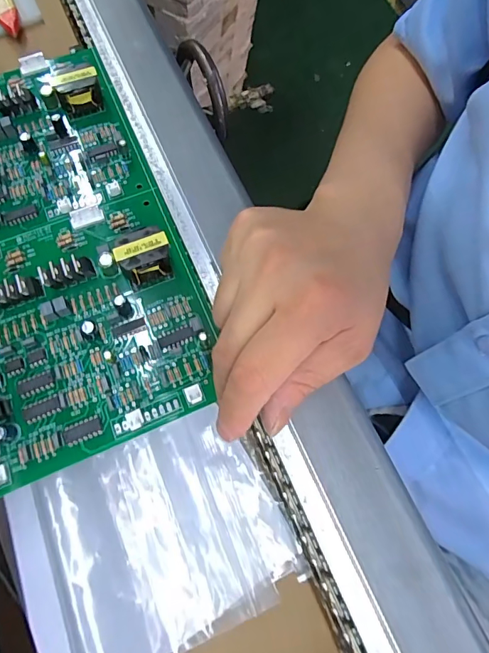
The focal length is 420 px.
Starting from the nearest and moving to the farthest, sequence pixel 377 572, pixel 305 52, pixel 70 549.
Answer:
pixel 377 572
pixel 70 549
pixel 305 52

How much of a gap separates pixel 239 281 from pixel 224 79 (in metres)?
1.002

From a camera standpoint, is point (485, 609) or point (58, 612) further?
point (485, 609)

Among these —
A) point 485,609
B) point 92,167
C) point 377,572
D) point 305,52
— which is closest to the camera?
point 377,572

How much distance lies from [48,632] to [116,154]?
0.988 feet

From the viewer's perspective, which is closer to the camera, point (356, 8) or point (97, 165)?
point (97, 165)

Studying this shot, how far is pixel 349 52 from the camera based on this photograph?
1245 millimetres

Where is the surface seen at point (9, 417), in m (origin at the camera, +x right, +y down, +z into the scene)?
(-0.120, 0.044, 0.213)

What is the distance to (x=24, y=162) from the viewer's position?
243mm

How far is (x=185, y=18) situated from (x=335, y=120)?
2.004 ft

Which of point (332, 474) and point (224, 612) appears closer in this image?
point (332, 474)

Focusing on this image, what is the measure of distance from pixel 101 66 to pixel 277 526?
336 mm

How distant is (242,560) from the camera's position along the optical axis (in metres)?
0.308

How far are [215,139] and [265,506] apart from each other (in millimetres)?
245

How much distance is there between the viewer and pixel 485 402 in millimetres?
240

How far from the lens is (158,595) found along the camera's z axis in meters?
0.295

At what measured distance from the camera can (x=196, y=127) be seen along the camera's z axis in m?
0.252

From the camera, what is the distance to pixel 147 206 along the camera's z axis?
0.248 metres

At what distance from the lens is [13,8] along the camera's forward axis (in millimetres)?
361

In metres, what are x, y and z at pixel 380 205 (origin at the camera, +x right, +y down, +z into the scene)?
(0.071, -0.067, 0.228)

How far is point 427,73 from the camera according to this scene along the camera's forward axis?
28.3 centimetres

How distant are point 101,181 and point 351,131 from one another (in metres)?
0.175

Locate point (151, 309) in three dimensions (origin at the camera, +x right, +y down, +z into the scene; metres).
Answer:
(-0.053, -0.012, 0.235)
